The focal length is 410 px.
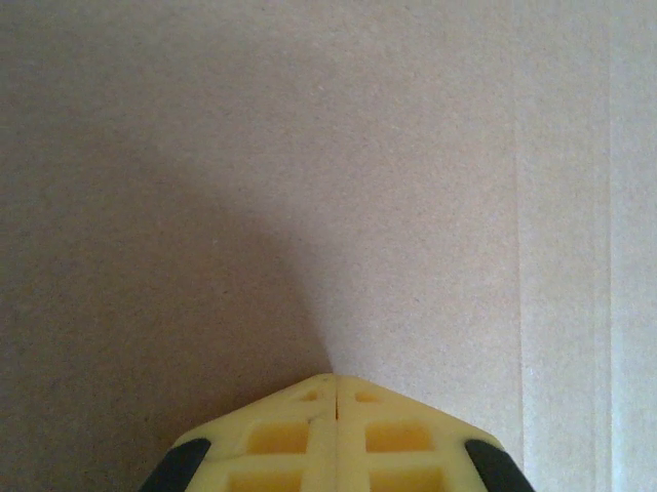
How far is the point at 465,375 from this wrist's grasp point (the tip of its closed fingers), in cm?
4.8

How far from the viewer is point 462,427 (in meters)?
0.07

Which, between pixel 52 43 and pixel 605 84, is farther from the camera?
pixel 605 84

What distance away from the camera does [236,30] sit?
82mm

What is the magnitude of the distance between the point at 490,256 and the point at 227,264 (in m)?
0.08

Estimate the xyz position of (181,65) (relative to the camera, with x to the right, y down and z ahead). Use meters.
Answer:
(-0.028, -0.035, 0.078)

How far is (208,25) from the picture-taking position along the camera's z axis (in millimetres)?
80

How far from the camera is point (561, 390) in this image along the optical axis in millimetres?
143

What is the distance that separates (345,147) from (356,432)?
62 mm

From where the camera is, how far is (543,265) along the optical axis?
13.4 centimetres

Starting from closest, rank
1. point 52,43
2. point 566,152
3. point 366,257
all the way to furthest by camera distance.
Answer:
1. point 52,43
2. point 366,257
3. point 566,152

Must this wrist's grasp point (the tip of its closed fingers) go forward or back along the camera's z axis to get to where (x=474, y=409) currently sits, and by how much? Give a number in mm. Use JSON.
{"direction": "forward", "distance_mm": 29}

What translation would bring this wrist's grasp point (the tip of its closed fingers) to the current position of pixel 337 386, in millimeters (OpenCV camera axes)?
(1, -6, -10)

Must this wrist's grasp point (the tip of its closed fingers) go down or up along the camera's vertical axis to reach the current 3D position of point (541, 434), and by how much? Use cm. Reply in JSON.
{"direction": "down", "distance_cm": 3.1}

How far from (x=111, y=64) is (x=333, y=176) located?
0.161 ft

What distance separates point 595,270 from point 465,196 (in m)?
0.07

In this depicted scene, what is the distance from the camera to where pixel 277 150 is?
3.47 inches

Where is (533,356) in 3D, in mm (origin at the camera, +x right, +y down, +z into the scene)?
(69, 36, 135)

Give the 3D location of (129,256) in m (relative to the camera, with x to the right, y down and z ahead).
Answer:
(-0.037, 0.002, 0.076)

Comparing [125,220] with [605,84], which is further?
[605,84]

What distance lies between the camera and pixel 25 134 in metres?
0.07

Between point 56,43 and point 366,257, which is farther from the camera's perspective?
point 366,257

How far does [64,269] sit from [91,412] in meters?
0.03

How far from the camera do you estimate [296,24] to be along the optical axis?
0.09 metres

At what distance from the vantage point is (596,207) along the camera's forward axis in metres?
0.15

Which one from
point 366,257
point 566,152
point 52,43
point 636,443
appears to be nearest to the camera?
point 52,43

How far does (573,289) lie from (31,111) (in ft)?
0.53
